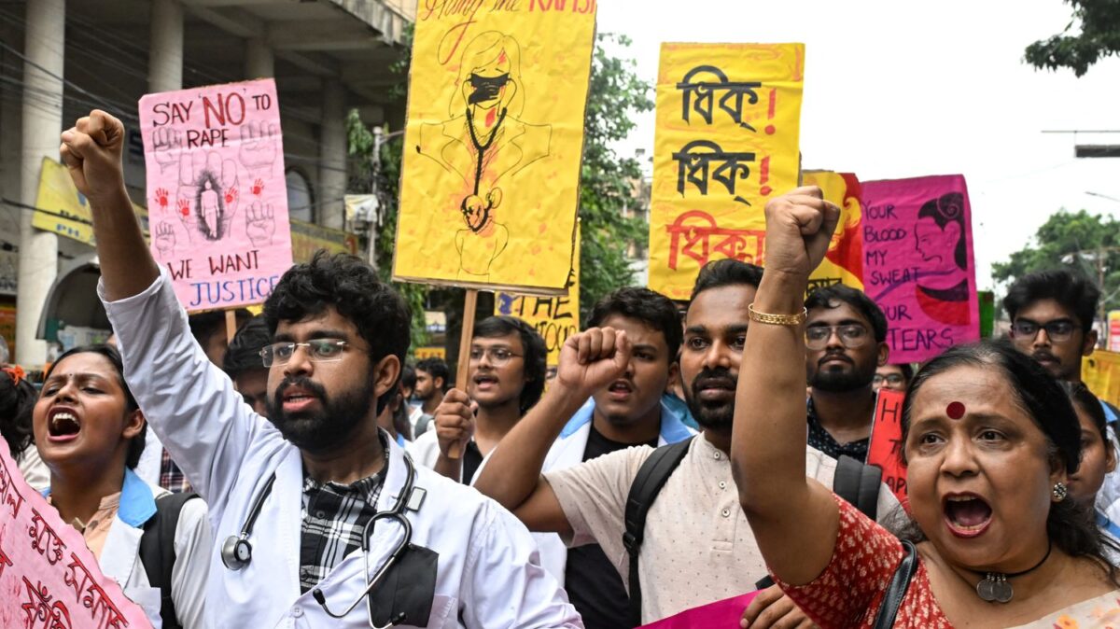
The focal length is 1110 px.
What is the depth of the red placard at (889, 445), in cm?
369.9
